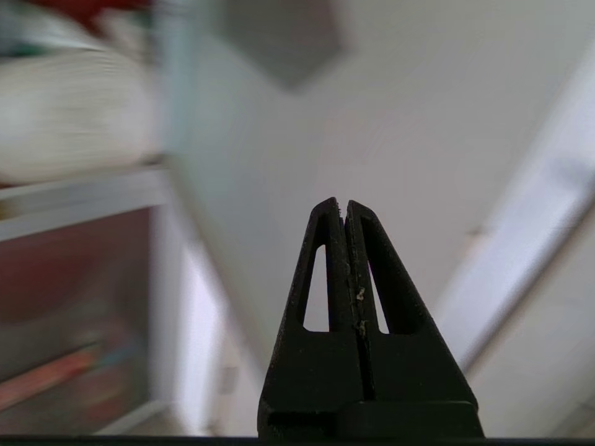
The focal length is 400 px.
spatial distance the hose at <46, 118> to the spot at pixel <168, 288>:
44.1 centimetres
spatial distance the spot at pixel <116, 52> to the spot at pixel <152, 356>:
72.7 centimetres
spatial distance the spot at pixel <66, 61> to the spot at pixel <111, 126>:
11.7 centimetres
